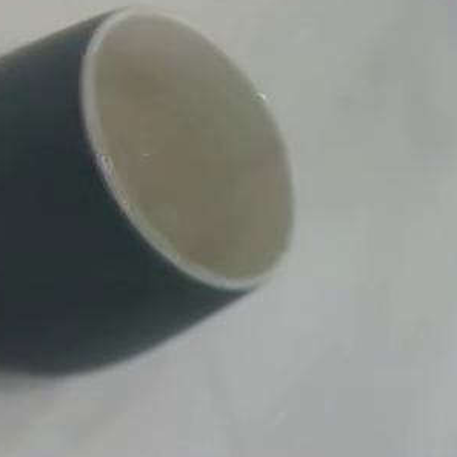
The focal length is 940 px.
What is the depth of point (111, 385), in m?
0.317
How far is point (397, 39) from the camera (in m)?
0.612
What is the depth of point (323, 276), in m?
0.446
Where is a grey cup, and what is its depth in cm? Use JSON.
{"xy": [86, 196], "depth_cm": 21.9}
